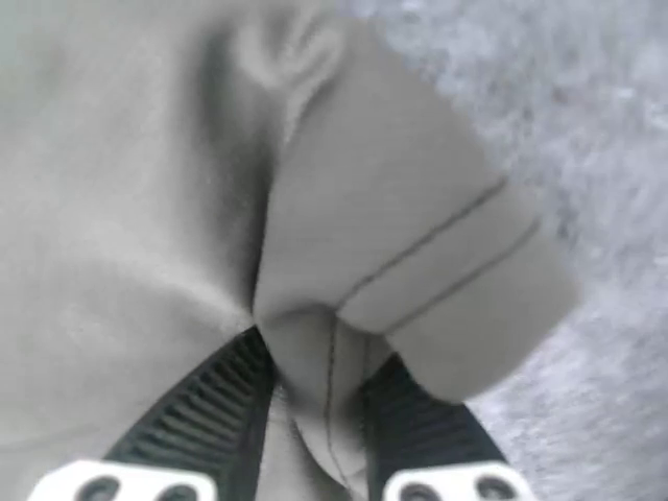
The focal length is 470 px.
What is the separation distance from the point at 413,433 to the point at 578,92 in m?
0.07

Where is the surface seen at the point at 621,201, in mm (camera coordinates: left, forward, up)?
(-59, 101, 10)

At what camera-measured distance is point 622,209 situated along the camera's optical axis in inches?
4.01

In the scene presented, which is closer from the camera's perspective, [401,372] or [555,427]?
[401,372]

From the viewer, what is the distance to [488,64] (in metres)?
0.09

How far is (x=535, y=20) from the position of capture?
0.276 ft

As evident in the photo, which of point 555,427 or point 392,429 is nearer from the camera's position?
point 392,429

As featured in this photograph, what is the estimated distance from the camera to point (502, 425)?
13.7 cm

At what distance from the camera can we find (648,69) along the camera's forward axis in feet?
0.29

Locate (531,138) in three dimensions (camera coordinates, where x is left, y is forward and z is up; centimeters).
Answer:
(-3.8, 9.5, 2.3)

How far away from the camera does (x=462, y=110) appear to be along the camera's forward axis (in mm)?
92

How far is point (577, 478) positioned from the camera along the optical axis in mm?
148

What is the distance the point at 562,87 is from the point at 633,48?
0.01 meters

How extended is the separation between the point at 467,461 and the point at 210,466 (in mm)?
43

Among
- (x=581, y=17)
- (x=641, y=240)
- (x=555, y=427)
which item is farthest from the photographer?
(x=555, y=427)

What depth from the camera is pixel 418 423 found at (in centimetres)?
9.1

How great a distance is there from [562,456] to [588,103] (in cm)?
10.6

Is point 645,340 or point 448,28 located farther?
point 645,340

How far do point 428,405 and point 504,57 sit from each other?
69mm

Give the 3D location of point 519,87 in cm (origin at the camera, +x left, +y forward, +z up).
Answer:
(-3.3, 9.0, 3.1)

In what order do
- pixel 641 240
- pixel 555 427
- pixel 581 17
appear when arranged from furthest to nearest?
pixel 555 427 > pixel 641 240 > pixel 581 17

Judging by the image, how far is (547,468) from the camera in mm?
146
